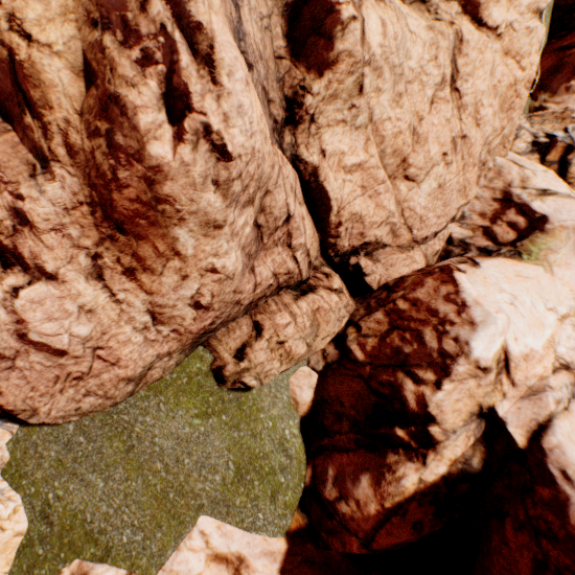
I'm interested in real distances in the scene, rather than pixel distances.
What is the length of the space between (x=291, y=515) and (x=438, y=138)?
304 inches

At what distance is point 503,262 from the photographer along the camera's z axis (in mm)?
7237

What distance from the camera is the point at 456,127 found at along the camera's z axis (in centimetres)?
715

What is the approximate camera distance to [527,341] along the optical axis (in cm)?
574

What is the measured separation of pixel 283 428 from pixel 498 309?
4.24 metres

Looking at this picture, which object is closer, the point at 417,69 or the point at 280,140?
the point at 280,140

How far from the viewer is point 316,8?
16.8 feet

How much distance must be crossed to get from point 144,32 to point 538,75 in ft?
35.7

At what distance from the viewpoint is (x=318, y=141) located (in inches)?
233

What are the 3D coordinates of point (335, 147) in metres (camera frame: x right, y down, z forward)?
(0.81, -2.41, 6.03)

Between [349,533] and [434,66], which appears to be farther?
[434,66]

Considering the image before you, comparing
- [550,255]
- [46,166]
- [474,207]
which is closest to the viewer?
[46,166]

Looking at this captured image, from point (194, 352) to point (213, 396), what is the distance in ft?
2.87

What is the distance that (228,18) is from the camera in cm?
438

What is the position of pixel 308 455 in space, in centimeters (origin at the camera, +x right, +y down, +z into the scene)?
(39, 323, 626)

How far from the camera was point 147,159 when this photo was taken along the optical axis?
388cm

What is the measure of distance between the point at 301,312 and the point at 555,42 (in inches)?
448

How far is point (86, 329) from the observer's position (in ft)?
16.1

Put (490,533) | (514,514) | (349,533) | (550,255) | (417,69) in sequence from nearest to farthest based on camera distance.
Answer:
(514,514), (490,533), (349,533), (417,69), (550,255)

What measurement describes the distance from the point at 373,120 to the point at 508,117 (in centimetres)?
384

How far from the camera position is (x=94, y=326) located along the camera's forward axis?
4928 millimetres

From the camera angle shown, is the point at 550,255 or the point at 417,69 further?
the point at 550,255

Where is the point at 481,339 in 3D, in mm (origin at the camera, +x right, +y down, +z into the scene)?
(3063, 843, 5462)
